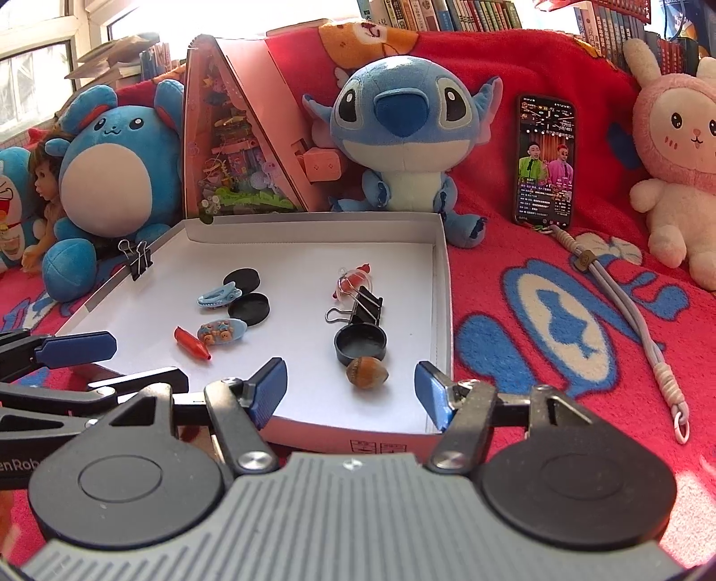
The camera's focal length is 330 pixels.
Suppose the black binder clip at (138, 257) was accidentally set down in the brown acorn-like nut at (364, 372)'s spot. To return it, should it go right or left in this view?
Options: left | right
-> left
Copying the photo's arrangement of the brown acorn-like nut at (364, 372) and the phone onto a shelf, which side would the brown acorn-like nut at (364, 372) occupy, left or right?
Options: left | right
-> left
Put a dot at the midpoint of the black binder clip and the phone: is the phone to the dot's left or right?
Options: left | right
-> right
A rangefinder aimed at the phone accidentally measured the brown acorn-like nut at (364, 372) instead. Is the resulting reading for the phone too low or too high?
Options: too high | too low
-> too low
